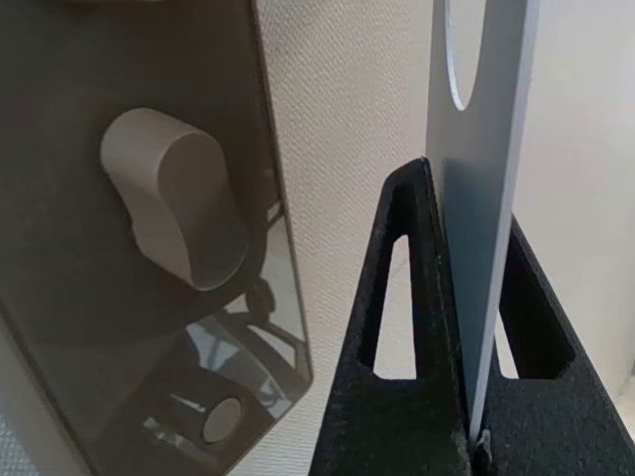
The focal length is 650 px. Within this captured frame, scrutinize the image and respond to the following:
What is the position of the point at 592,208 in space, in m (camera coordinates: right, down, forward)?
(0.238, -0.026, 0.542)

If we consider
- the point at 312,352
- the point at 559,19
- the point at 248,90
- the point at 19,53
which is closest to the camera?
the point at 19,53

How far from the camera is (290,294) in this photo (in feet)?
0.796

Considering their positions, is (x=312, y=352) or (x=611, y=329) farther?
(x=611, y=329)

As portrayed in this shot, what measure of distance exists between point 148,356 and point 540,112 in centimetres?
28.3

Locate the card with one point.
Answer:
(482, 172)

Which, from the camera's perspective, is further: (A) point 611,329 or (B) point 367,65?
(A) point 611,329

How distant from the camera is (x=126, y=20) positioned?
0.476 feet

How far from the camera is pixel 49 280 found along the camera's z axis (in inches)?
6.27

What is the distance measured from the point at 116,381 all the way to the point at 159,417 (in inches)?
1.06

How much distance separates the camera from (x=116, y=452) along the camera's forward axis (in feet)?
0.662

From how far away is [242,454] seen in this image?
257mm

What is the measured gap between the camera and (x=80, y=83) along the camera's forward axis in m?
0.144

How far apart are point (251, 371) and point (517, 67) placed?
0.186m

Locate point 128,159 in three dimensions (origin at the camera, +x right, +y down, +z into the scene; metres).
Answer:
(-0.042, -0.018, 0.150)

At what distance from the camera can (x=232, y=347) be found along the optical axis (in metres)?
0.225

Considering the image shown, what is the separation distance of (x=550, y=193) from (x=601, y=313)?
0.339 m

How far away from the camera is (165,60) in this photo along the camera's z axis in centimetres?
15.7
